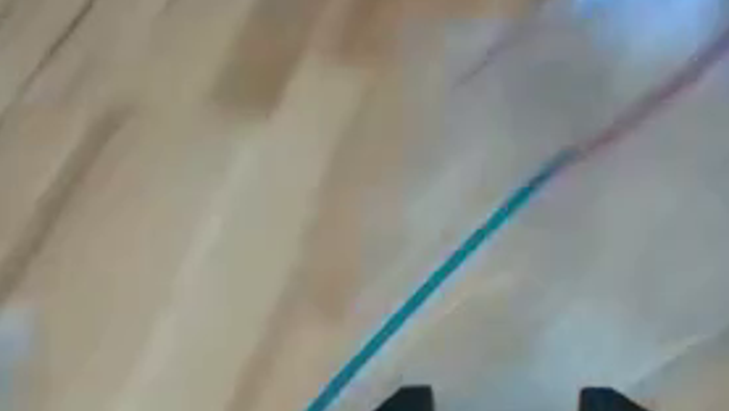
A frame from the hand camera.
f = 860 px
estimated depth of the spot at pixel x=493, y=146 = 42.9 centimeters
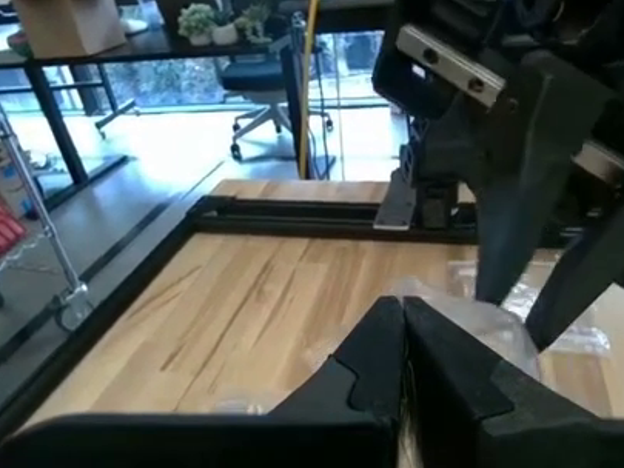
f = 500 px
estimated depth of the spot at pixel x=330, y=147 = 295.4 centimeters
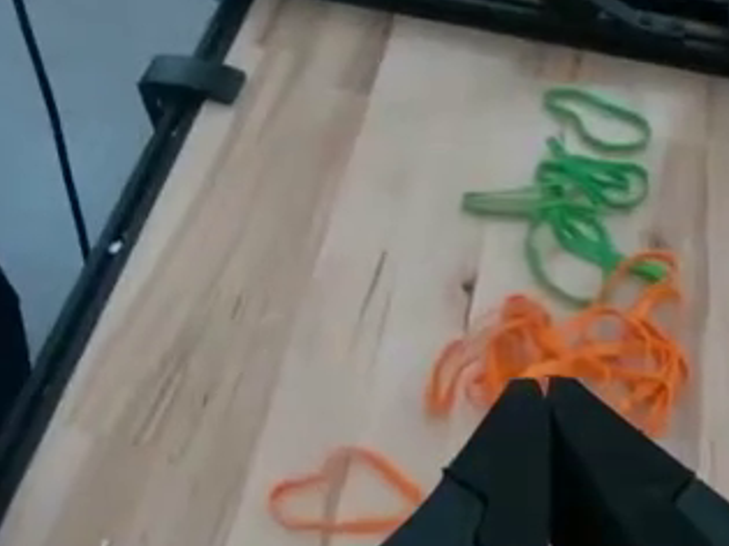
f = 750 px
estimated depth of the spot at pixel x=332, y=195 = 44.3 centimeters
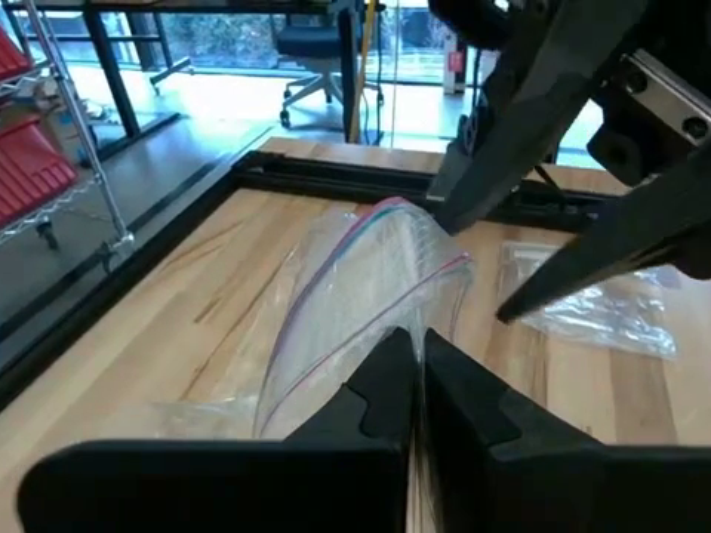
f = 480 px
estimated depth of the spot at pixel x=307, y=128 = 287.4 centimeters
